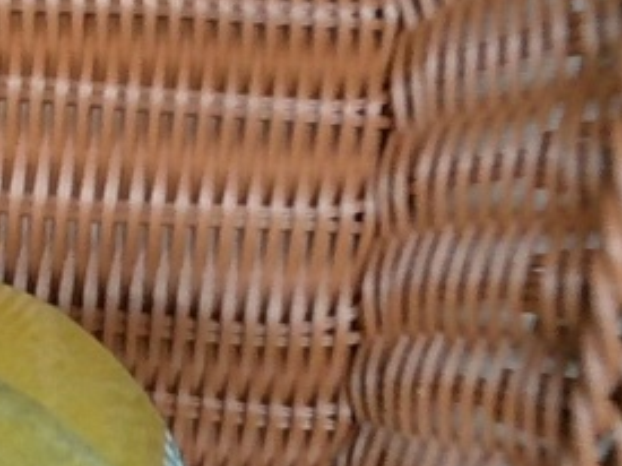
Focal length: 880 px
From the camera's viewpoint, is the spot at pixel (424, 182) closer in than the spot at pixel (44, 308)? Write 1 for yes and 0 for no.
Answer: 0
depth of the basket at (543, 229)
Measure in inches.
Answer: ~6.0 inches.
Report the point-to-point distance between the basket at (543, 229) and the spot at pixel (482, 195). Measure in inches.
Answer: ~0.7 inches.
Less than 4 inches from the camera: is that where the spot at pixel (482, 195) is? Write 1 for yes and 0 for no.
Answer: 0
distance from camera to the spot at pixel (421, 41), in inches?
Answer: ~7.4 inches.
